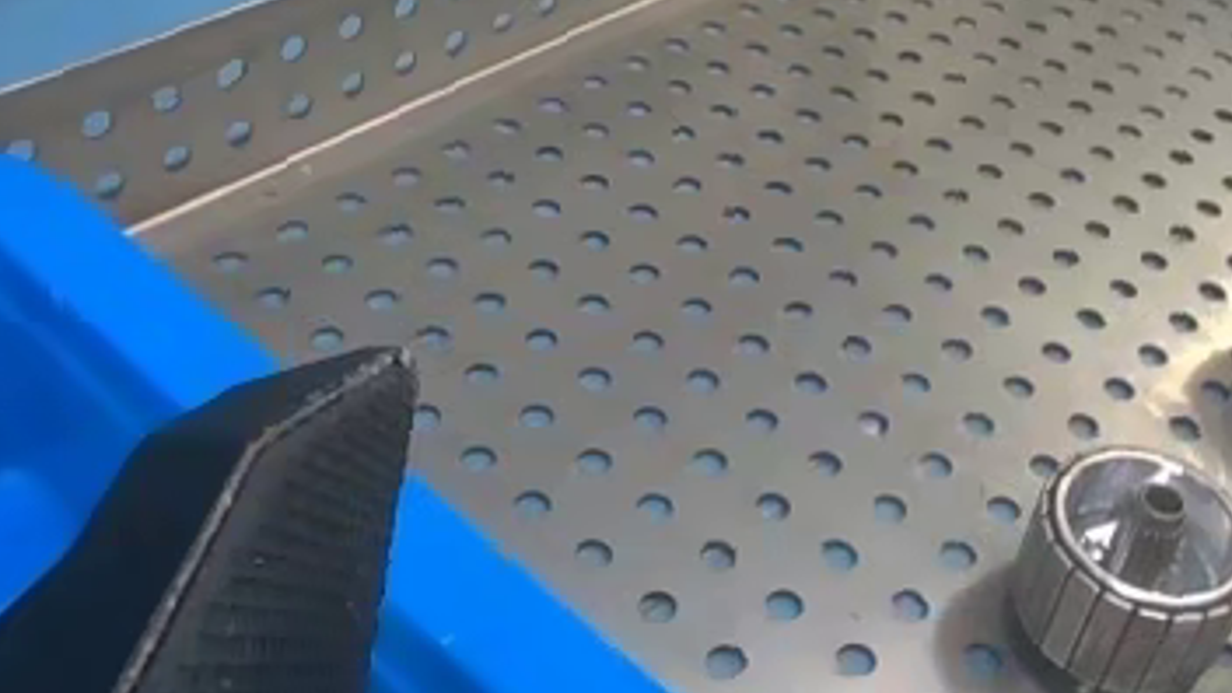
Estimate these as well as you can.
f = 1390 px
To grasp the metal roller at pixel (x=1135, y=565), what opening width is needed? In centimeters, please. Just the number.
3.4
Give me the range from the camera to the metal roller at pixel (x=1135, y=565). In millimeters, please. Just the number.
221
